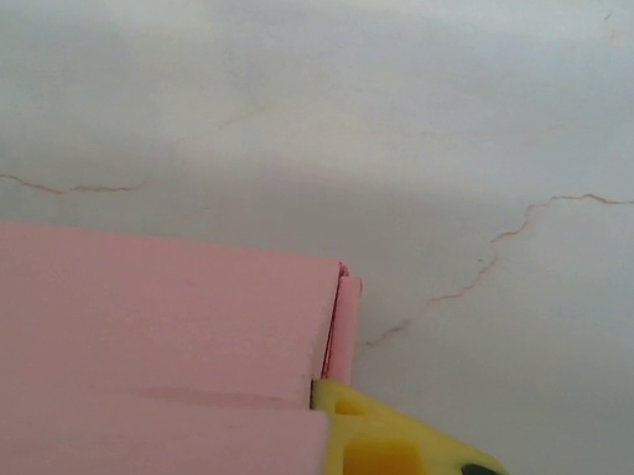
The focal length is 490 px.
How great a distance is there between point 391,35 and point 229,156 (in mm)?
103

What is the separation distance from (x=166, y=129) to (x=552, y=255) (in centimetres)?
16.9

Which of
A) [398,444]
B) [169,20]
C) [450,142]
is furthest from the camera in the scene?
[169,20]

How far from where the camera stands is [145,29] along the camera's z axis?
247mm

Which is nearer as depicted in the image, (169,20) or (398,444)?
(398,444)

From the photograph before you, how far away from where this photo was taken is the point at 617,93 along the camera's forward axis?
21.9 centimetres

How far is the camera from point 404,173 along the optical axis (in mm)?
203

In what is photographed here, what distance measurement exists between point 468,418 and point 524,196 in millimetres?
91

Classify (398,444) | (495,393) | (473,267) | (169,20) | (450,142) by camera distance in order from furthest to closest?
1. (169,20)
2. (450,142)
3. (473,267)
4. (495,393)
5. (398,444)

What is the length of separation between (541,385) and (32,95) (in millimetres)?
252

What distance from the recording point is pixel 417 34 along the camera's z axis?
0.785 ft

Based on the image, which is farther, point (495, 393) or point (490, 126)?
point (490, 126)

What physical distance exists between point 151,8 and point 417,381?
0.229 meters

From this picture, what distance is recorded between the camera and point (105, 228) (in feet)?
0.640

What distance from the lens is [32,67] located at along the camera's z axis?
23.8cm

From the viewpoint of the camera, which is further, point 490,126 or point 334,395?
point 490,126

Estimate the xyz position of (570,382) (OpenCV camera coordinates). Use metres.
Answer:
(0.084, 0.048, 0.164)

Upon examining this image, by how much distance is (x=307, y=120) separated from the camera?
0.712 feet

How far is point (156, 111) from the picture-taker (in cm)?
22.2

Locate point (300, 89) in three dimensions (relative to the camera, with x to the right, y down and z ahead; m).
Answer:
(-0.008, -0.069, 0.226)

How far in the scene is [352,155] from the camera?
208mm

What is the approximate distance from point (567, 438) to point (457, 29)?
0.186m

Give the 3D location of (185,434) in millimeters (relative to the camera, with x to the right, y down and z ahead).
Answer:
(-19, 28, 69)
